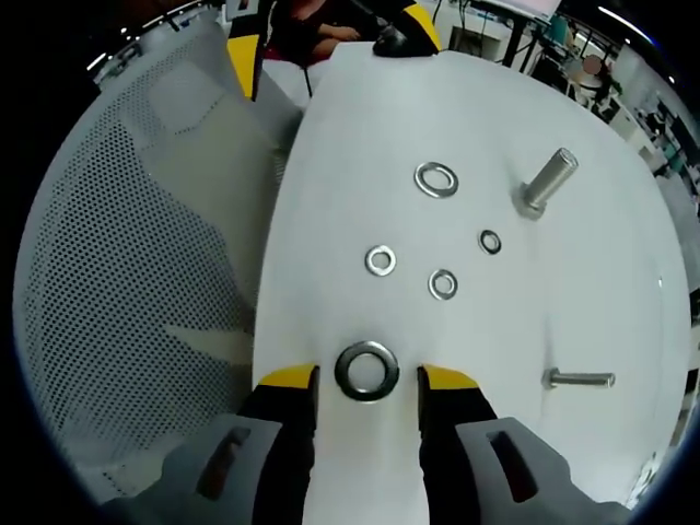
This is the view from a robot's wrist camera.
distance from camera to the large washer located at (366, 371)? ~12.2 centimetres
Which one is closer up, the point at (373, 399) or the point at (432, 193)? the point at (373, 399)
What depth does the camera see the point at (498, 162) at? ~17.3 centimetres
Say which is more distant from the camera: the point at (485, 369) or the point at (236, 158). the point at (236, 158)
